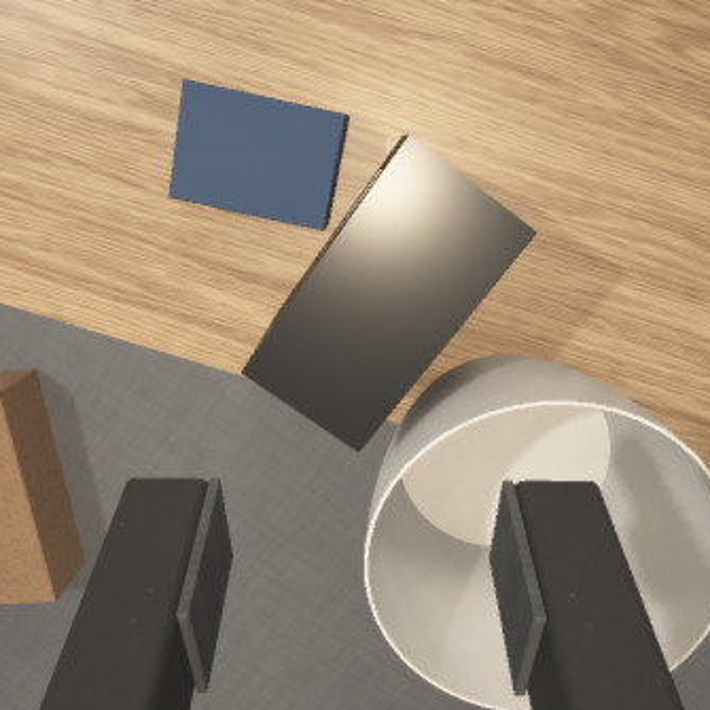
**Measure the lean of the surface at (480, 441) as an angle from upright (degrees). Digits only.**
90

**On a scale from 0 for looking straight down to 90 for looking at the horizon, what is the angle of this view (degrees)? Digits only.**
18

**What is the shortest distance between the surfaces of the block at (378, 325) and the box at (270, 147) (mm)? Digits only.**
4

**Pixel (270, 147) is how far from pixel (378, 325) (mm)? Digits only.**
99

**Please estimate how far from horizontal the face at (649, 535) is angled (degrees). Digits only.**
81

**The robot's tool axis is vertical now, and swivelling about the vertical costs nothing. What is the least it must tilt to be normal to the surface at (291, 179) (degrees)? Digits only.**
0

